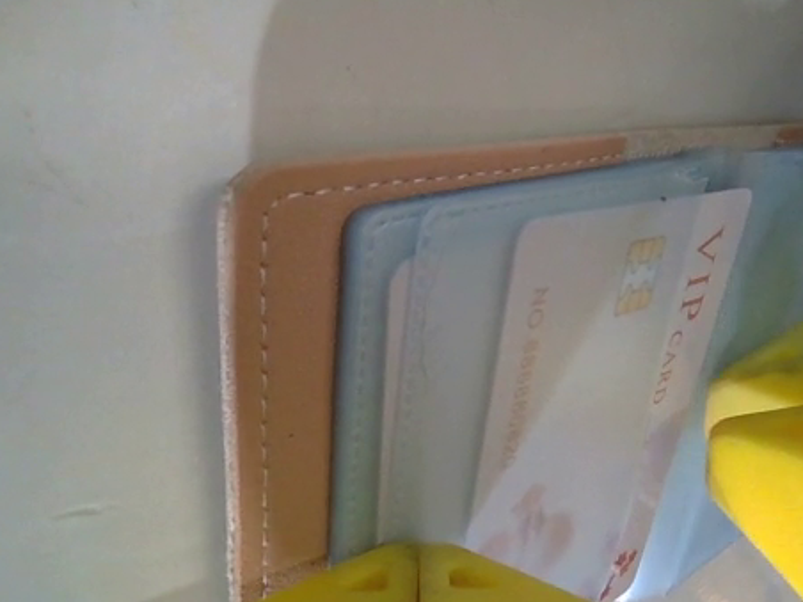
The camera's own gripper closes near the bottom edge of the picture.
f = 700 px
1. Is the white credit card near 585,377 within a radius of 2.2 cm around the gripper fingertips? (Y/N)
N
